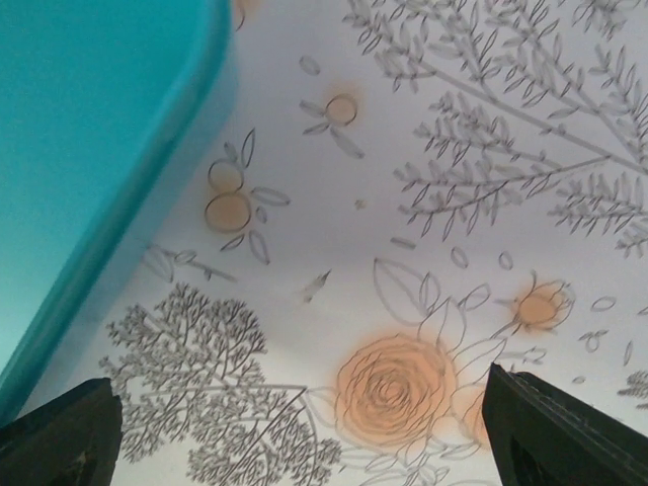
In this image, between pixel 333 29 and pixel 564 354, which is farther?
pixel 564 354

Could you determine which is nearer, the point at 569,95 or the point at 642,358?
the point at 569,95

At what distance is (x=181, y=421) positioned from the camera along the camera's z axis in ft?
0.43

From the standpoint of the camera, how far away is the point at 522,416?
87mm

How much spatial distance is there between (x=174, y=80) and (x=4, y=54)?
4.2cm

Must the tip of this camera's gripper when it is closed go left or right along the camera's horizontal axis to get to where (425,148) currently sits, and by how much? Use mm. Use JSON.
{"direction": "right", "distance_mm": 32}

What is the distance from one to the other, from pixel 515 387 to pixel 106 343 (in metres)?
0.11

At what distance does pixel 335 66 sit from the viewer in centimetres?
11.9

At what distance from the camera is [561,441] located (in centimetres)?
7.5

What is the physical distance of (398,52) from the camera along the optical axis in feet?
0.40

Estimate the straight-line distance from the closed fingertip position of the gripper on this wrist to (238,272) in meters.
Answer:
0.05

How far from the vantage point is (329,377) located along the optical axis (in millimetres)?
136

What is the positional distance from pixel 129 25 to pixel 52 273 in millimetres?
69

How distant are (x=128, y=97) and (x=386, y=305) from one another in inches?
3.68

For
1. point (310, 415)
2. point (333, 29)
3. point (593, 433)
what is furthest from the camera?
point (310, 415)

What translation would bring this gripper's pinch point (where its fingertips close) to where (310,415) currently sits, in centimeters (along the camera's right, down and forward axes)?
(-0.2, 2.0, 4.3)

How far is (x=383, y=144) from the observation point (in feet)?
0.41

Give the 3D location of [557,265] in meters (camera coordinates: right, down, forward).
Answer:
(0.074, 0.007, 0.142)

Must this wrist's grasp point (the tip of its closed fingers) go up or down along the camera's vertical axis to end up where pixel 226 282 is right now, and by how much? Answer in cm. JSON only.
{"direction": "up", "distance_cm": 2.3}

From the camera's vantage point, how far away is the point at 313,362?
0.13 m

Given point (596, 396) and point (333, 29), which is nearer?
point (333, 29)

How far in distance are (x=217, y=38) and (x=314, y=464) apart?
132 mm

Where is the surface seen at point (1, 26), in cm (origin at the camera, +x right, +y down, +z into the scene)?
(-8.0, -5.4, 10.3)

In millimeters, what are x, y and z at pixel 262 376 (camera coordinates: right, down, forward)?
(-19, 41, 133)

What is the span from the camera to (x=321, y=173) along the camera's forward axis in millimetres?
124

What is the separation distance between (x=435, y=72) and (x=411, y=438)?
0.379 ft

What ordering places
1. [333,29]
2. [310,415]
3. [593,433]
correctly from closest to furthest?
[593,433] → [333,29] → [310,415]
